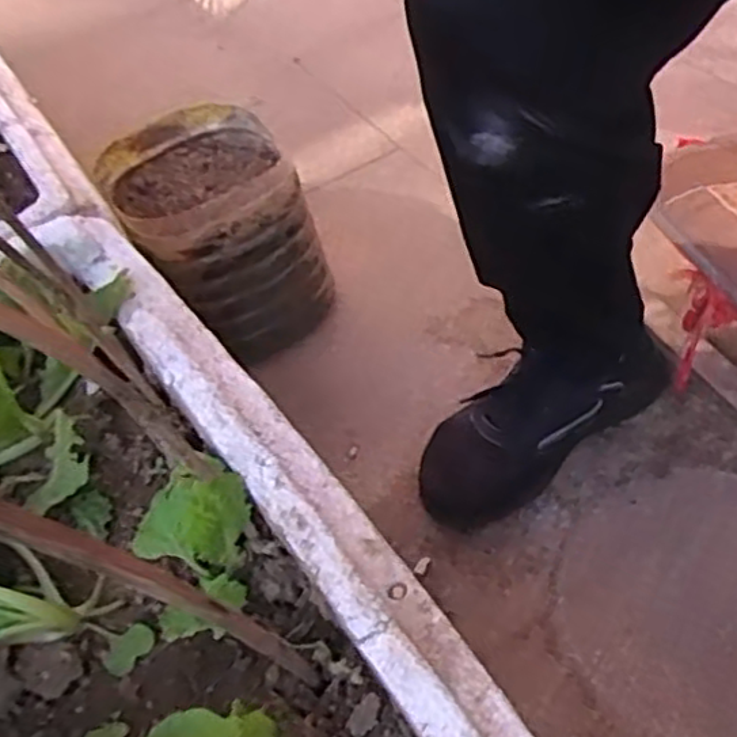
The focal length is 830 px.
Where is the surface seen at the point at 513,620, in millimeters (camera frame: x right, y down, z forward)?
(115, 196, 627)

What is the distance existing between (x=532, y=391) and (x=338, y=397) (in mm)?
232

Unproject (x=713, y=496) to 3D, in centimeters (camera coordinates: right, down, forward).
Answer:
(29.2, 10.8, 65.4)

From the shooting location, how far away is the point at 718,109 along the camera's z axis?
102.3 cm

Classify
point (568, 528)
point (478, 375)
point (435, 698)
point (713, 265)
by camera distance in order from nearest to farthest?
point (435, 698)
point (713, 265)
point (568, 528)
point (478, 375)

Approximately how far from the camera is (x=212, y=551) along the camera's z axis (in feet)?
1.222

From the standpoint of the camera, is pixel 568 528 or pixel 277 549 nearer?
pixel 277 549

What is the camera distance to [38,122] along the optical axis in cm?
67.9

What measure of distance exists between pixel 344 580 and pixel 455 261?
0.625 meters

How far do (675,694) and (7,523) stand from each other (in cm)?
49.9

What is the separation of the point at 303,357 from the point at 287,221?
0.473 ft

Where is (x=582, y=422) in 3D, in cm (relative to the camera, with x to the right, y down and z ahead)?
(18.2, 4.6, 67.2)

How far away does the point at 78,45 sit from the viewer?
1325mm

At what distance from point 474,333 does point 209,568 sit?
510 mm

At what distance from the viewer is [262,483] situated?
1.221 feet

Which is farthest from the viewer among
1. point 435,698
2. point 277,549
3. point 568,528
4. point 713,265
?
point 568,528

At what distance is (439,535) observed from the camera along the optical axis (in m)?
0.689

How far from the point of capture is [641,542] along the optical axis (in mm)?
643

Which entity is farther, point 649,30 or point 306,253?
point 306,253

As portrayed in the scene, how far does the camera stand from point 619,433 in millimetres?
719

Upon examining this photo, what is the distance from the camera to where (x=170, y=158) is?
2.797ft

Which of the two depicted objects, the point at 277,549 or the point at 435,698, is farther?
the point at 277,549

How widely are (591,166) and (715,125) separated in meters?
0.691
